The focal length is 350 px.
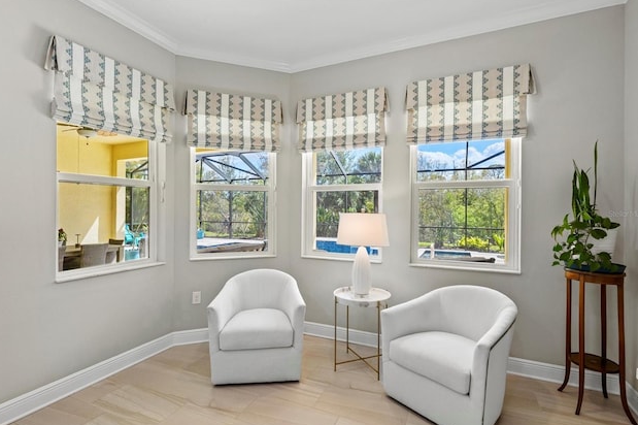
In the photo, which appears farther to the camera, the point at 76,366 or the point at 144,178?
the point at 144,178

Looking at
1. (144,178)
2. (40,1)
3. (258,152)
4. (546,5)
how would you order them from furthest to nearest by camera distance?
(258,152), (144,178), (546,5), (40,1)

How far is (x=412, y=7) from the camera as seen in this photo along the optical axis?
2.59 m

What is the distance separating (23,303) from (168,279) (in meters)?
1.16

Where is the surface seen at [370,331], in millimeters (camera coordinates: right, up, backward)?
(480, -1111, -3250)

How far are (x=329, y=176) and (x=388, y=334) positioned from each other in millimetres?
1705

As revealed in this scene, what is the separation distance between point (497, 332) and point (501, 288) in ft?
3.15

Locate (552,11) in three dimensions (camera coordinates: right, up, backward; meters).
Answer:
(1.71, 1.47, -2.57)

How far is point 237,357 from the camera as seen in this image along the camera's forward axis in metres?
2.45

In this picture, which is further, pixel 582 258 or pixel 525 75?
pixel 525 75

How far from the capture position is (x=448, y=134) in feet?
9.50

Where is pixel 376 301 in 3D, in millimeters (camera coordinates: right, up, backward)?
(436, -675, -2639)

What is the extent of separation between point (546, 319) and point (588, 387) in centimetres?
51

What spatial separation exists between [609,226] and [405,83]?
1863 millimetres

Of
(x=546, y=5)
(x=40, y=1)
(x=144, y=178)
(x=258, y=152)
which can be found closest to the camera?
(x=40, y=1)

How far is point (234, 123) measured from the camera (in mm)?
3361

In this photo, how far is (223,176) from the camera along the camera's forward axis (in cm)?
344

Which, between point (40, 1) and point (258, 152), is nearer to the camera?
point (40, 1)

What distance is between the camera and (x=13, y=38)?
2.03m

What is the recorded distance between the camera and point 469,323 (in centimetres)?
240

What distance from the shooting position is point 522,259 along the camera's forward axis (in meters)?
2.71

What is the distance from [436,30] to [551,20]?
81cm

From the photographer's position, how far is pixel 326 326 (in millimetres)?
3425
